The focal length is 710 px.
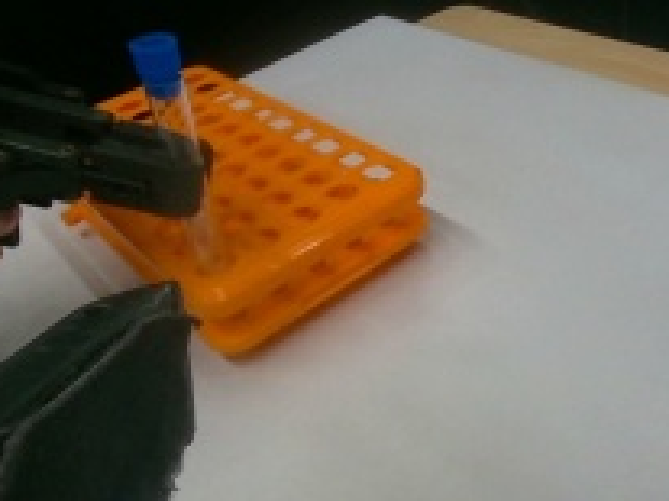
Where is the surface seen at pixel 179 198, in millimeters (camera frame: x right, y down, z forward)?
(-58, -20, 286)

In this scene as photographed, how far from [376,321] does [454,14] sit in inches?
17.67

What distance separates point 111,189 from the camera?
0.284m

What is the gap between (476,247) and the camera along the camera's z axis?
35.8 centimetres

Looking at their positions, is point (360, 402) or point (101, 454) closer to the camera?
point (101, 454)

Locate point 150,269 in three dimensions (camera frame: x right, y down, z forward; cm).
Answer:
(-8.1, 0.9, 33.6)

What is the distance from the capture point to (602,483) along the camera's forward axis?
235 mm

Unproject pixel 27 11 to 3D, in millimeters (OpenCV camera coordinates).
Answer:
(-404, -321, 1034)

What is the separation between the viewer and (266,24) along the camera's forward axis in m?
1.314

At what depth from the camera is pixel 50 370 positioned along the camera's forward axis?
7.1 cm

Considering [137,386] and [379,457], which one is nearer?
[137,386]

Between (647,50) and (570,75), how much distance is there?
101 mm

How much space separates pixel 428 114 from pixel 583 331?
0.236 m

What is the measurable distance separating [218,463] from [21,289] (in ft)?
0.641

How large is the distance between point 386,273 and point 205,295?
98 mm

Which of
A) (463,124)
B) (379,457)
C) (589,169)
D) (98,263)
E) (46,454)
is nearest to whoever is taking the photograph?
(46,454)

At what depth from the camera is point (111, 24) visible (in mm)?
1118

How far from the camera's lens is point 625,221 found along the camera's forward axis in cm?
34.4

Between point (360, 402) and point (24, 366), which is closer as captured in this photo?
point (24, 366)

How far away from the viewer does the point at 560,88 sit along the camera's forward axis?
472mm

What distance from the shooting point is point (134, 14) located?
3.742ft

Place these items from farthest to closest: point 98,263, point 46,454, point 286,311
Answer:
point 98,263
point 286,311
point 46,454
